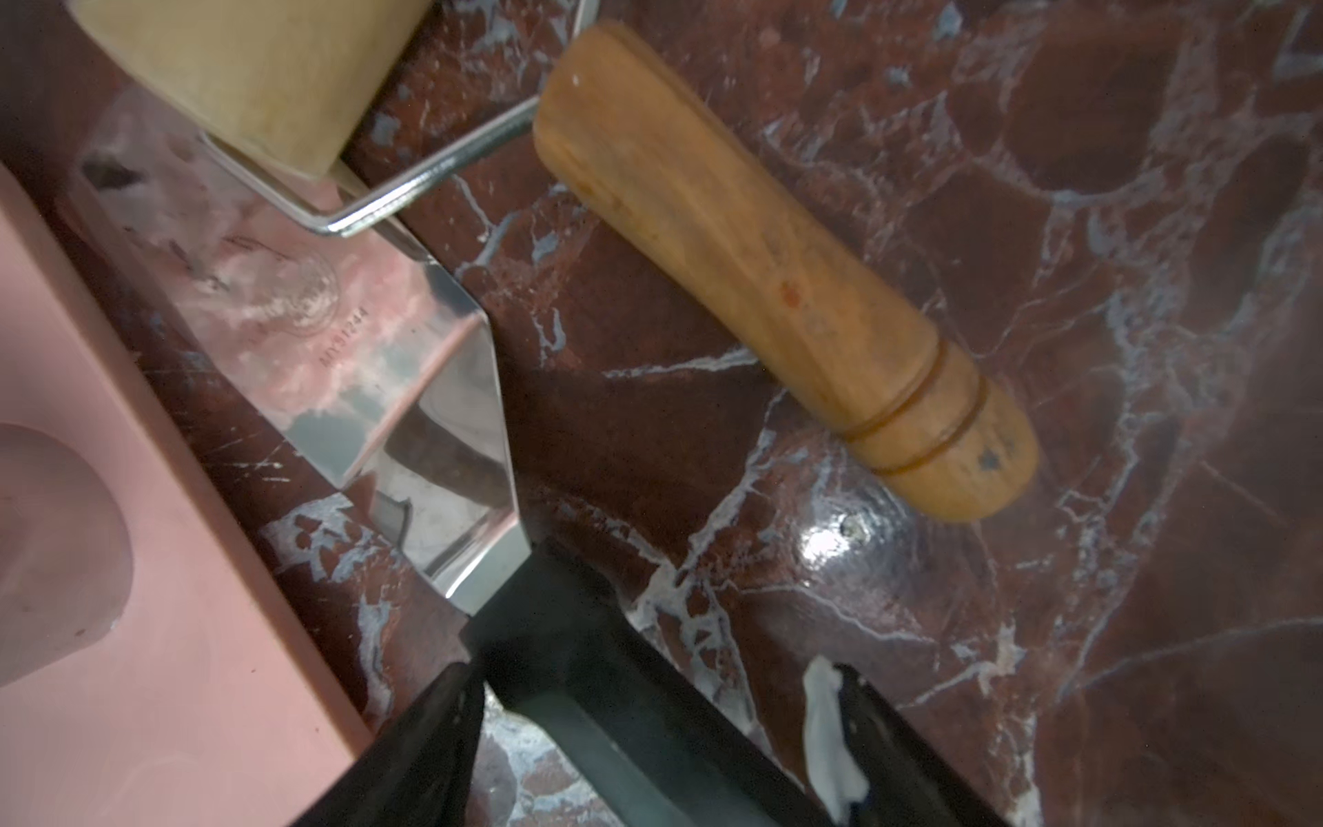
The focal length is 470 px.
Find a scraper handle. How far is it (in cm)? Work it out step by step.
Location: (631, 139)
Edges: (556, 66), (1008, 503)
Apparent size = sqrt((1008 - 556)^2 + (503 - 66)^2) = 629 px
Physical size ≈ 11.3 cm
Distance from the camera = focal length * physical size / apparent size = 470 * 11.3 / 629 = 8.4 cm
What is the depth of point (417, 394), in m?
0.118
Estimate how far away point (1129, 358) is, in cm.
10.8
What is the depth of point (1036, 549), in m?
0.116
